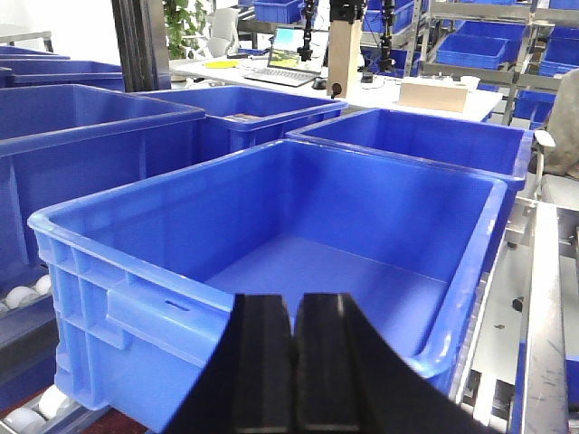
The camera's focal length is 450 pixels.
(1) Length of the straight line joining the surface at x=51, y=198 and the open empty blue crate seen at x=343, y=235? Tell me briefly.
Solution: 39.0 cm
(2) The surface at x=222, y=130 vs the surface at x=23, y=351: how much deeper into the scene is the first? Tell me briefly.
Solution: Something like 19.9 cm.
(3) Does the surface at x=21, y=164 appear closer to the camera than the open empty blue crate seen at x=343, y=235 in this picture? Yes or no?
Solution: yes
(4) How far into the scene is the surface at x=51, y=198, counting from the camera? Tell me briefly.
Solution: About 54.3 cm.
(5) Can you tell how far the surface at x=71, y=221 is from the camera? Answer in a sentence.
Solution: It's about 35.9 cm away.
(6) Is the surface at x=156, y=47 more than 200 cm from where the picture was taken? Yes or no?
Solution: no
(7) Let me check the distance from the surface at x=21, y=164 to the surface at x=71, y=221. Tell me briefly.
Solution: 19.7 cm
